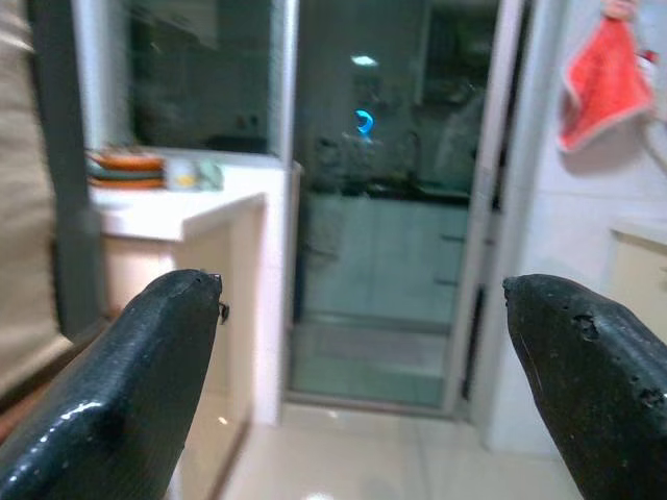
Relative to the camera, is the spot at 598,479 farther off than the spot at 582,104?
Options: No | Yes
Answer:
No
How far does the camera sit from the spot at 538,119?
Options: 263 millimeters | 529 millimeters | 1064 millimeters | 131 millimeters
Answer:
1064 millimeters
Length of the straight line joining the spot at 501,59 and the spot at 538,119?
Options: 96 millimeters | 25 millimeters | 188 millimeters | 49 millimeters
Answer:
188 millimeters
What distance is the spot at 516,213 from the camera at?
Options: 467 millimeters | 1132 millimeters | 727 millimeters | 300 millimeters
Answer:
1132 millimeters
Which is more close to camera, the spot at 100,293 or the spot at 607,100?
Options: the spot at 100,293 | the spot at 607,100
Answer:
the spot at 100,293
